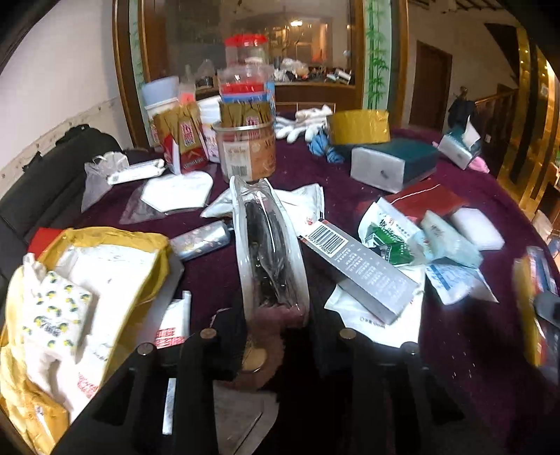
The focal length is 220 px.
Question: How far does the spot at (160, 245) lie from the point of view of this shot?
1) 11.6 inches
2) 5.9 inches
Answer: 2

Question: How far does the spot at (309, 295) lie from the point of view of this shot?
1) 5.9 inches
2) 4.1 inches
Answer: 2

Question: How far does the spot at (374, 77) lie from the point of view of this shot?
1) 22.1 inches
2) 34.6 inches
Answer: 2

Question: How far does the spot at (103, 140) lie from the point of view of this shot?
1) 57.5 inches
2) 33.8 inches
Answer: 2

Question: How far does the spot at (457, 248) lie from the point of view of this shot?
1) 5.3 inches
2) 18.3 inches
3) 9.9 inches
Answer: 1

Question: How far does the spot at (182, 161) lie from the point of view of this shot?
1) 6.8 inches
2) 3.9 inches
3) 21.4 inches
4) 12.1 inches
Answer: 4

